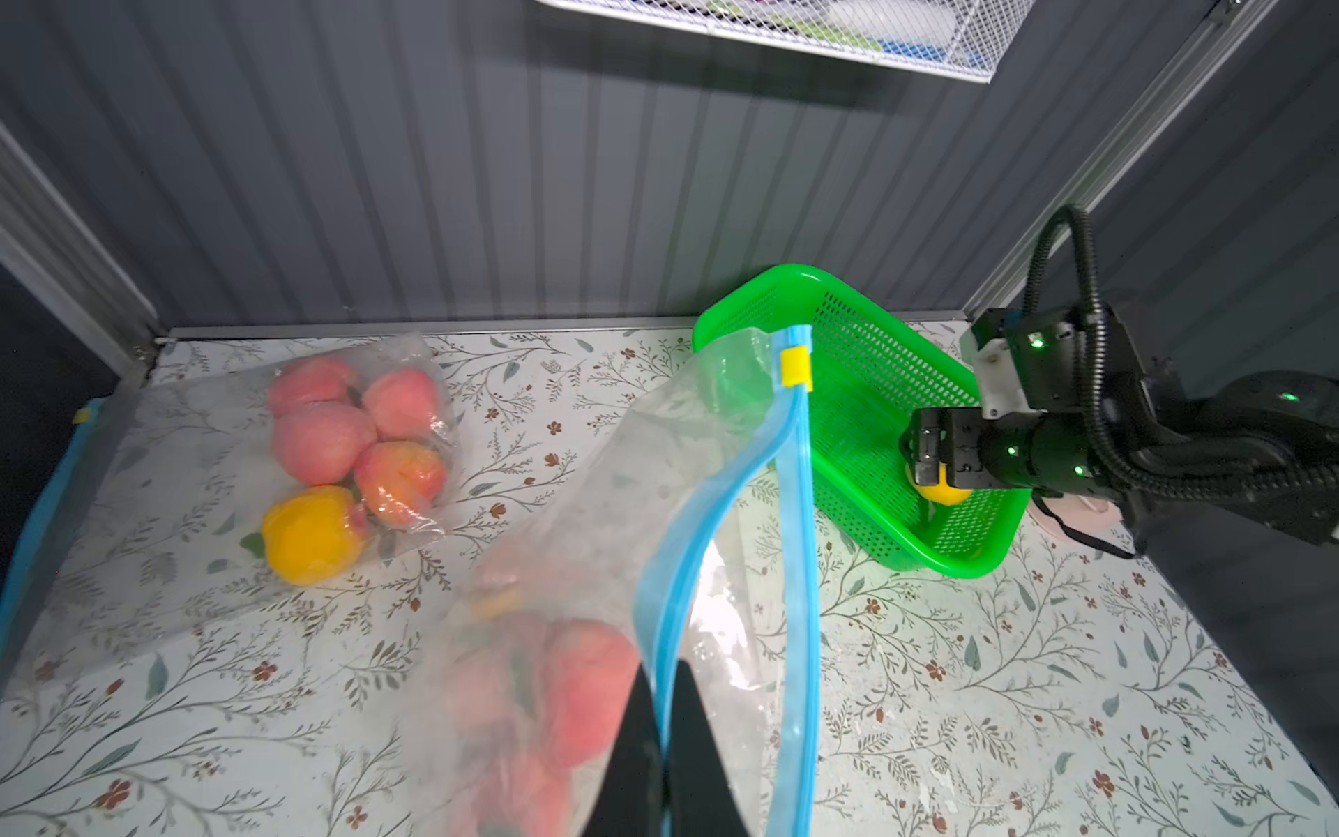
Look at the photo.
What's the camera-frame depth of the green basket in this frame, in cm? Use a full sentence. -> Looking through the camera, the green basket is about 63cm away.
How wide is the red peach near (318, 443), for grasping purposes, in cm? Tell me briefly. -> For the red peach near (318, 443), the width is 7cm.
